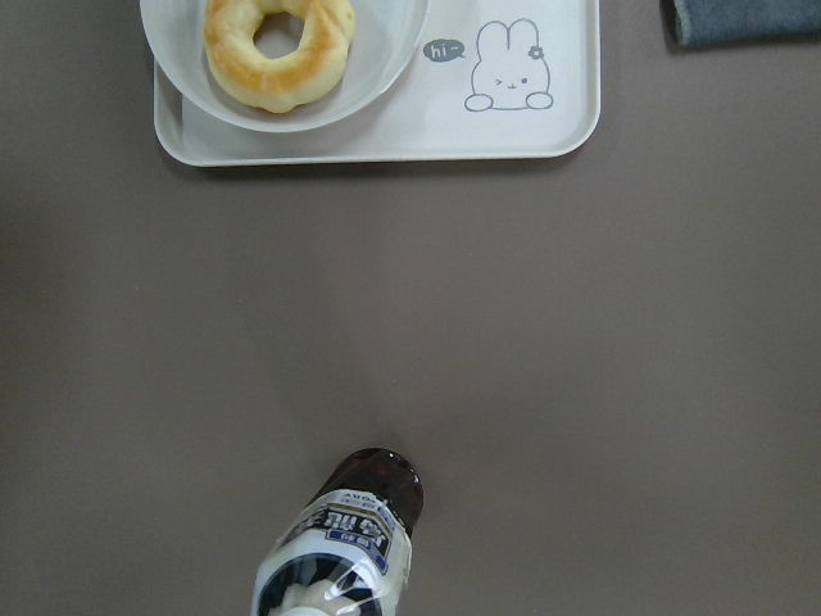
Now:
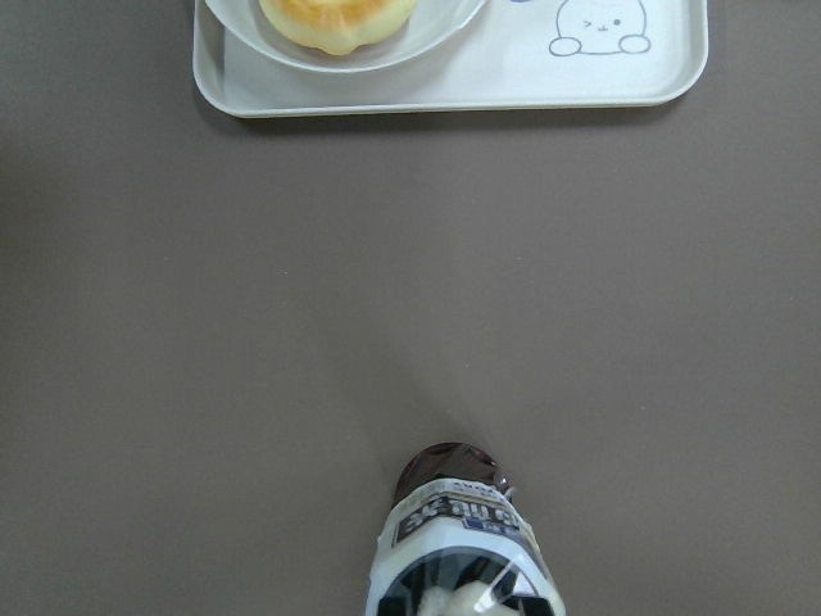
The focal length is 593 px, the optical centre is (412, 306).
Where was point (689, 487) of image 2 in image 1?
[575, 485]
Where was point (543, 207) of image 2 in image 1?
[457, 246]
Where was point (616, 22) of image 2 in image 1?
[523, 81]
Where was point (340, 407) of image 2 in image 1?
[285, 417]
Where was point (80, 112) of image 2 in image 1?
[59, 160]
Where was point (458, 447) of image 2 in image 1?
[377, 453]
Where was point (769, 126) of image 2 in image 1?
[655, 175]
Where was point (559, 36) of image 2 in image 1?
[474, 93]
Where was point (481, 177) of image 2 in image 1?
[405, 220]
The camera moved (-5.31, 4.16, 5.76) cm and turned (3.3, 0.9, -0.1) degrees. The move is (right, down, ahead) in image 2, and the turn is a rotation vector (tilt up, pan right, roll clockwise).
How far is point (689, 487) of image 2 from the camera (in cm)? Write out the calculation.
Match in image 1: (575, 485)
Lens distortion: small
With the camera's turn undone = (575, 485) rotated by (-3.3, -0.9, 0.1) degrees = (568, 522)
Shift in x = 568 - 689 = -121 px
Pixels from centre = 568 - 412 = 156 px
Depth = (focal length · move right - pixels from centre · move ahead) / shift = (593 · (-5.31) - 156 · 5.76) / (-121) = (-3148.83 - 898.56) / (-121) = -4047.39 / (-121) = 33.4 cm
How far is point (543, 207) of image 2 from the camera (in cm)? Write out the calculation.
Match in image 1: (457, 246)
Lens distortion: small
With the camera's turn undone = (457, 246) rotated by (-3.3, -0.9, 0.1) degrees = (448, 280)
Shift in x = 448 - 543 = -95 px
Pixels from centre = 448 - 412 = 36 px
Depth = (focal length · move right - pixels from centre · move ahead) / shift = (593 · (-5.31) - 36 · 5.76) / (-95) = (-3148.83 - 207.36) / (-95) = -3356.19 / (-95) = 35.3 cm
